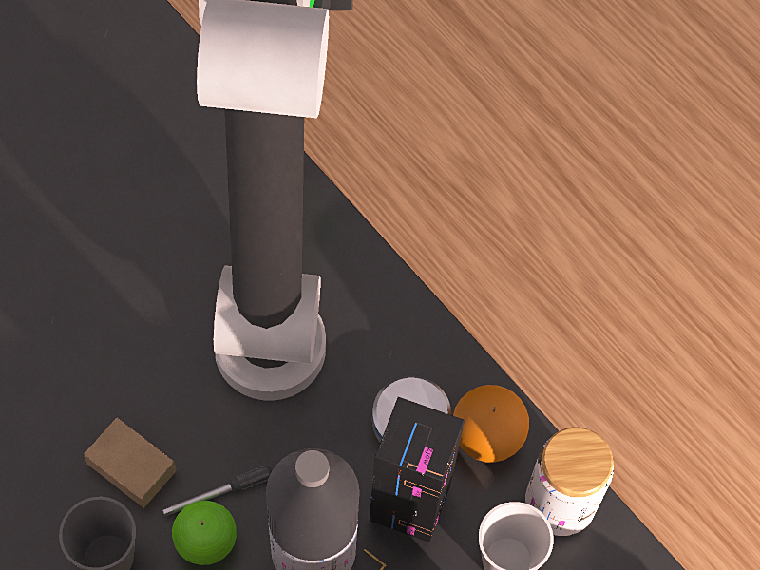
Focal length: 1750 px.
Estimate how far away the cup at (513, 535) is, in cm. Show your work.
Actual size ≈ 7.6 cm
Edge pixels: (479, 535), (552, 535)
Size in pixels = 552 - 479 = 73 px
Depth = focal length × actual size / size in pixels = 1750 × 7.6 / 73 = 182.2 cm
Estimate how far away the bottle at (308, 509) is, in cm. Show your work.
Actual size ≈ 8.4 cm
Edge pixels: (267, 509), (357, 509)
Size in pixels = 357 - 267 = 90 px
Depth = focal length × actual size / size in pixels = 1750 × 8.4 / 90 = 163.3 cm
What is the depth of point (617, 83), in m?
2.807
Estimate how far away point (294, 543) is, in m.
1.648
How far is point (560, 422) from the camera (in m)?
2.565
